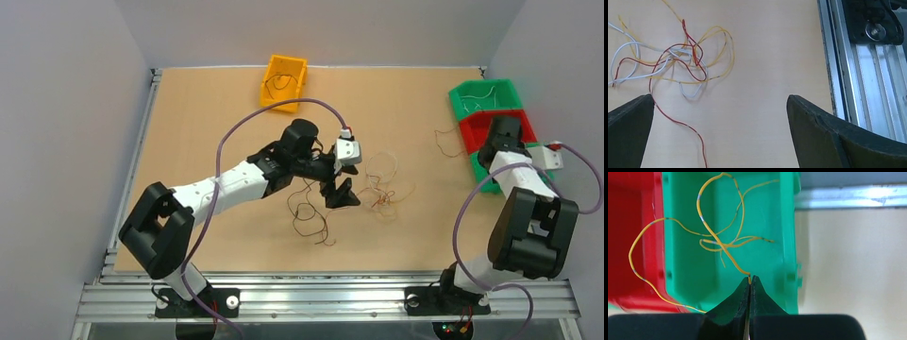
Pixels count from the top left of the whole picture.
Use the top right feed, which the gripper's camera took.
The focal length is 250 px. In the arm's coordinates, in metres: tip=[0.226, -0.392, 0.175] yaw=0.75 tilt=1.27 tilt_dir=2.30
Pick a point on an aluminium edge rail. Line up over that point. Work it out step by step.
Aluminium edge rail: pixel (882, 100)
Where the gripper would land: (717, 135)
Offset right in the image ≈ 0.216 m
Offset up in the image ≈ 0.044 m
Image right, in the arm's axes = (cos(yaw), sin(yaw)) = (cos(0.75), sin(0.75)) = (0.732, 0.682)
Image up, in the arm's axes = (-sin(yaw), cos(yaw)) = (-0.682, 0.732)
Move = offset right * image right + offset up * image up = 0.216 * (0.732, 0.682) + 0.044 * (-0.682, 0.732) = (0.128, 0.180) m
Goal = tip + move = (0.226, -0.392) + (0.128, 0.180) = (0.354, -0.212) m
Distance to move = sqrt(0.128^2 + 0.180^2) = 0.221 m
Lined up before the move (within 0.02 m)? 0.221 >= 0.02, so no
